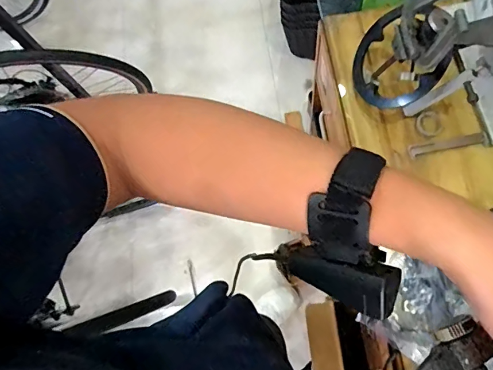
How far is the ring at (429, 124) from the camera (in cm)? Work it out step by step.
Edges: (415, 126), (443, 126)
Actual size ≈ 4.9 cm
Size in pixels = 443 - 415 = 28 px
Focal length ≈ 410 px
Depth = focal length · actual size / size in pixels = 410 · 4.9 / 28 = 71.8 cm
